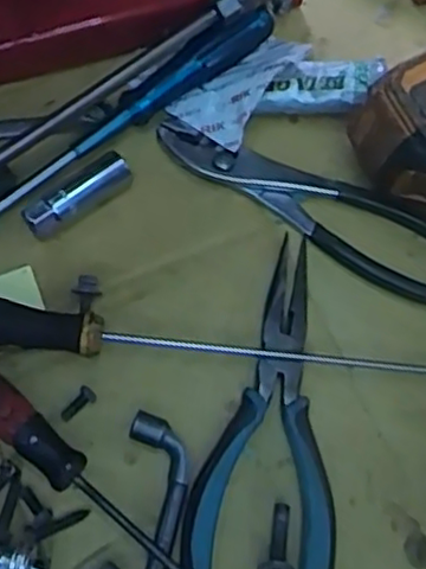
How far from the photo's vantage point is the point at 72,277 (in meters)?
0.418

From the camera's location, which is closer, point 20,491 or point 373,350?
point 20,491

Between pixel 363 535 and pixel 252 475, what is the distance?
60mm

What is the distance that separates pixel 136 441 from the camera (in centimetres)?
39.5

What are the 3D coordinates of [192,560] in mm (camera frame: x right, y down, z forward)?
(-10, 127, 367)

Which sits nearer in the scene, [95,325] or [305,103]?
[95,325]

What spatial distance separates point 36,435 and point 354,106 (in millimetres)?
250

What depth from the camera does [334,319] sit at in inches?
16.87

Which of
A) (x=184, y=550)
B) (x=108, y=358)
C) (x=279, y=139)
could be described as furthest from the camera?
(x=279, y=139)

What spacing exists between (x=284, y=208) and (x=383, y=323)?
3.29 inches

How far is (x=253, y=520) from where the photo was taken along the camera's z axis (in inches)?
15.30

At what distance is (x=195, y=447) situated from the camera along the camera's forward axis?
0.392 meters

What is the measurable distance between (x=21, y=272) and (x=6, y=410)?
0.264 feet

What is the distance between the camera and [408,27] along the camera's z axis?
19.23 inches

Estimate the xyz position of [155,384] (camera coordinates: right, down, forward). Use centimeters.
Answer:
(-3.0, 5.2, 40.8)

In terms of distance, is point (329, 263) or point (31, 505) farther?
point (329, 263)

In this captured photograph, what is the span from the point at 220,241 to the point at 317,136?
0.297 feet

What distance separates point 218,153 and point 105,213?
0.240 feet

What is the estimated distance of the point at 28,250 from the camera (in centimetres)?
42.6

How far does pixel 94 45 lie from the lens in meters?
0.454

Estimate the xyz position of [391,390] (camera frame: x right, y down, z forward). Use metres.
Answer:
(0.094, 0.055, 0.419)

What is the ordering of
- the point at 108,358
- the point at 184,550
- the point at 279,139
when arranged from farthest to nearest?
the point at 279,139 → the point at 108,358 → the point at 184,550

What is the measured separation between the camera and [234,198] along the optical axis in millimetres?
443
